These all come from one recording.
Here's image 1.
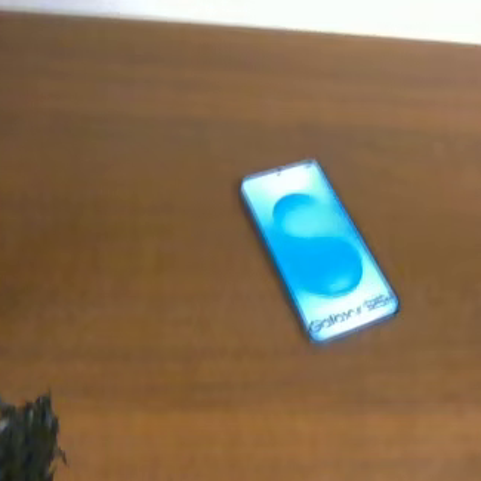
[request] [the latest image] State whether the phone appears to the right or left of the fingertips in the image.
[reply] Right
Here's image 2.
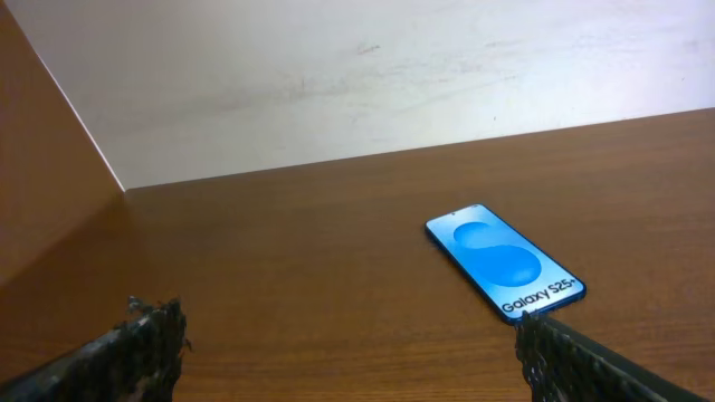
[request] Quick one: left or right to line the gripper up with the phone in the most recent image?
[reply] Right
